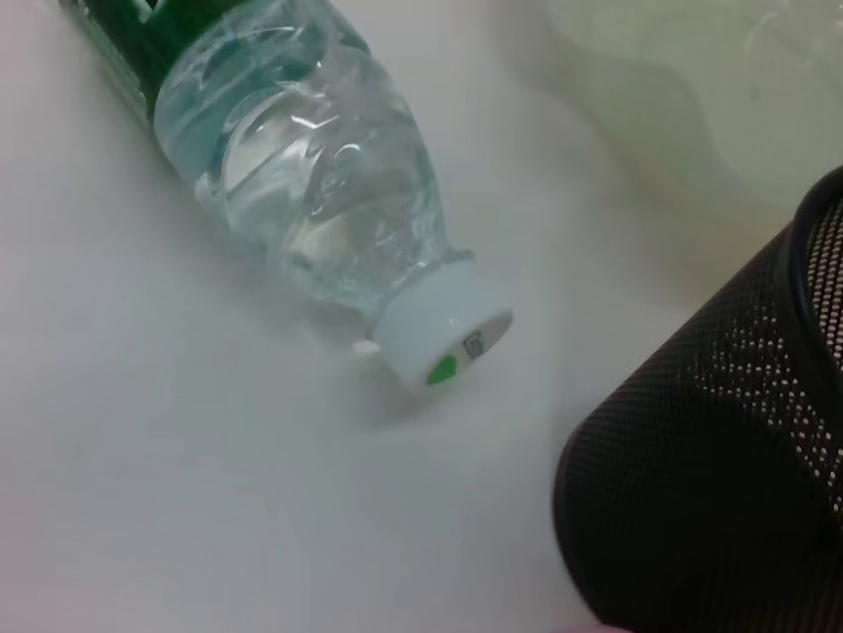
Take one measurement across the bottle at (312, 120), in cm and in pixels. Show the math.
Actual span ≈ 5.8 cm
Opposite edges: (200, 201), (382, 70)
Span in pixels = √((382 - 200)² + (201 - 70)²) = 224 px
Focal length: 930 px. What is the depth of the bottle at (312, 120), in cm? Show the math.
Distance from the camera = focal length × actual span / span in pixels = 930 × 5.8 / 224 = 24.1 cm
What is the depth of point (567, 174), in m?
0.308
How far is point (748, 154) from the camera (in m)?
0.332
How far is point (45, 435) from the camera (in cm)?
22.0
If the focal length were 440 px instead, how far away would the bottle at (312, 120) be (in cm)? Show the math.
Distance from the camera = focal length × actual span / span in pixels = 440 × 5.8 / 224 = 11.4 cm
